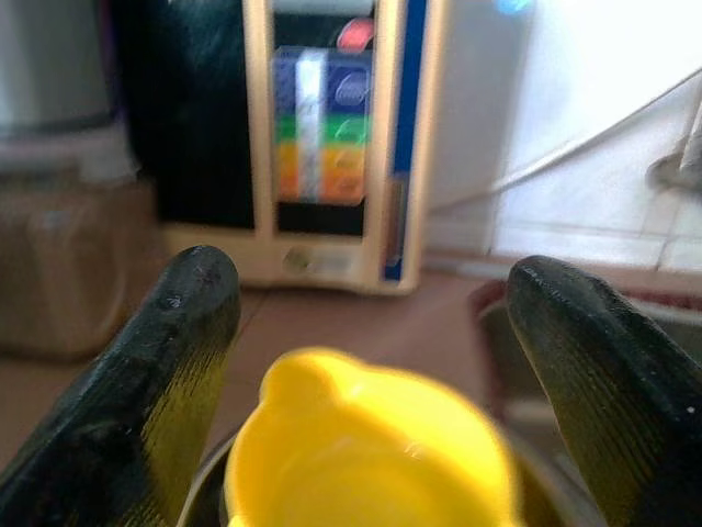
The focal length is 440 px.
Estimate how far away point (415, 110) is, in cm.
30.9
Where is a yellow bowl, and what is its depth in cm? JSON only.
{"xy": [349, 444], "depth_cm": 22.0}
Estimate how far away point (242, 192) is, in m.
0.336
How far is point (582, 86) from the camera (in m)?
0.443
